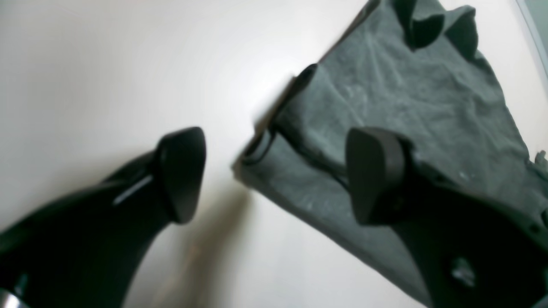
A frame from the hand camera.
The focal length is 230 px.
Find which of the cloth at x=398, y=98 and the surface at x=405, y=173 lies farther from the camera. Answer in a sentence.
The more distant is the cloth at x=398, y=98.
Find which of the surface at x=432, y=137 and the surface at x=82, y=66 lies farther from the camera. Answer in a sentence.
The more distant is the surface at x=432, y=137.
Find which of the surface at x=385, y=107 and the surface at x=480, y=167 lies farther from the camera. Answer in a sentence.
The more distant is the surface at x=480, y=167.
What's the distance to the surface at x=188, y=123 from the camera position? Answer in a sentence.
The surface at x=188, y=123 sits about 14.0 centimeters away.
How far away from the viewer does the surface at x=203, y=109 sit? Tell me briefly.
Estimated at 14.4 centimeters.
